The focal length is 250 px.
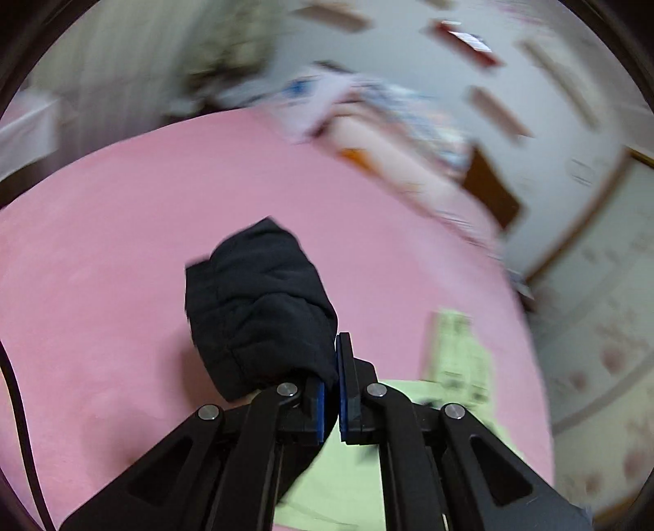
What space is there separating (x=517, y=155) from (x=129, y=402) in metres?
2.215

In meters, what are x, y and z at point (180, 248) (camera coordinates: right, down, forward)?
(-0.235, -0.046, 0.358)

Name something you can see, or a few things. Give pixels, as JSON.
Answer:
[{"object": "dark cable", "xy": [20, 408]}]

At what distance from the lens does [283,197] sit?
603 millimetres

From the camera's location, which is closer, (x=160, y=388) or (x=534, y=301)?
(x=160, y=388)

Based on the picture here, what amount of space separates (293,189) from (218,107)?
3.711ft

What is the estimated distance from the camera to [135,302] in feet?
0.872

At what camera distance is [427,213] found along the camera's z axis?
1.110 meters

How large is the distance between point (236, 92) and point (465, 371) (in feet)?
5.629

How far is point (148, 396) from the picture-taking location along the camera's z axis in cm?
20.7

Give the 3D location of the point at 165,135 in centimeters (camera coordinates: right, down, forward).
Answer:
(-47.3, -41.8, 54.5)

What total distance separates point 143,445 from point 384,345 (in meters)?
0.415

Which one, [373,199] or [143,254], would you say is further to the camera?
[373,199]

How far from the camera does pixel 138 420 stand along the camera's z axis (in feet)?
0.601

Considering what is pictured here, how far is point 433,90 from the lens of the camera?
123.6cm

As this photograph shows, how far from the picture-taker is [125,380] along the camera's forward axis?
0.662 ft

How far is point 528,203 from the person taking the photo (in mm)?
1425

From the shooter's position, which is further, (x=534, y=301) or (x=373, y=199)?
(x=534, y=301)
